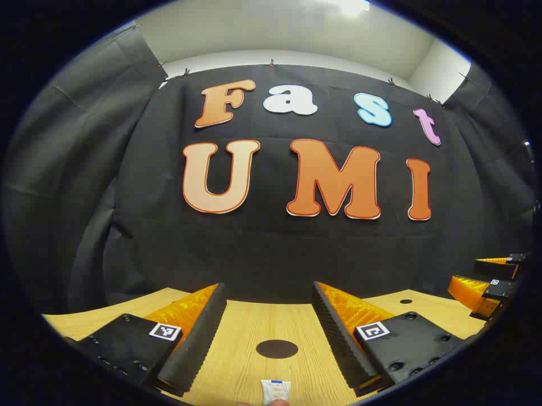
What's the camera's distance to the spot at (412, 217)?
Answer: 0.649 metres
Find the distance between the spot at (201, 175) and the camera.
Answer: 0.695 metres
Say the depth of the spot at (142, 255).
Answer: 0.595 metres
